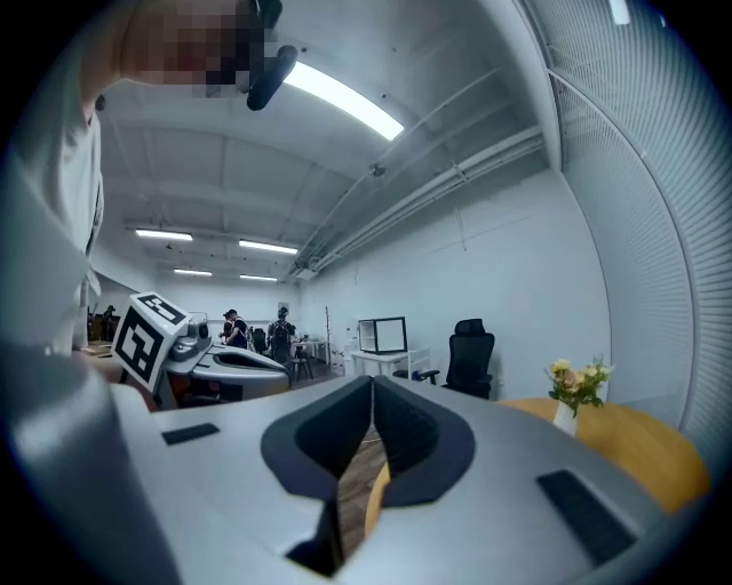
the spot at (367, 298) depth estimate: 3.5m
the spot at (352, 270) depth estimate: 4.0m
the spot at (416, 133) depth estimate: 1.8m
the spot at (288, 195) depth estimate: 2.9m
